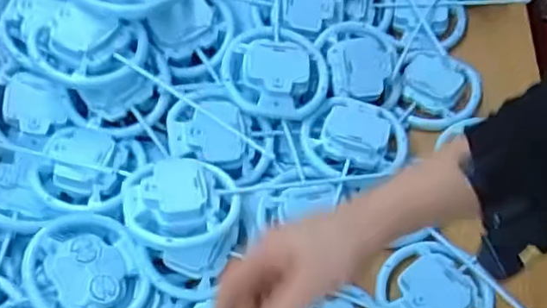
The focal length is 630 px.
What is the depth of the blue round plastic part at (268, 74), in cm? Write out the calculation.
Edge pixels: (221, 74), (329, 74)
Physical size ~ 10.4 cm
Apparent size = 329 - 221 = 108 px
Depth = focal length * physical size / apparent size = 630 * 10.4 / 108 = 60.7 cm
